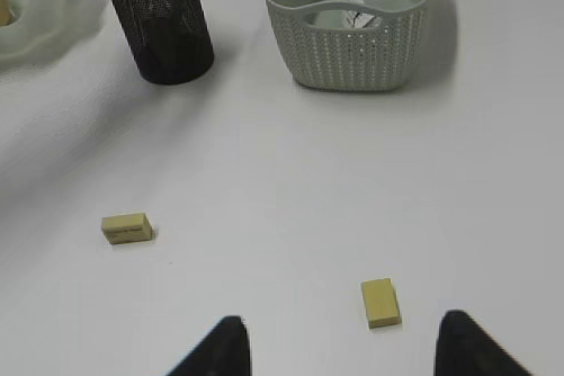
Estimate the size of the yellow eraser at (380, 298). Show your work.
Real size ≈ 3.2 cm
Edges: (377, 280), (385, 326)
Size in the image = sqrt((385 - 377)^2 + (326 - 280)^2) = 47 px
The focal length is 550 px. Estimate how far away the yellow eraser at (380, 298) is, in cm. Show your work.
Distance = focal length * real size / size in the image = 550 * 3.2 / 47 = 37.4 cm
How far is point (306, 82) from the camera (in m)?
0.526
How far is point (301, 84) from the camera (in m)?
0.538
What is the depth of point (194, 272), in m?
0.408
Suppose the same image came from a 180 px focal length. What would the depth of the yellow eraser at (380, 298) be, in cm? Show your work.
Distance = focal length * real size / size in the image = 180 * 3.2 / 47 = 12.3 cm
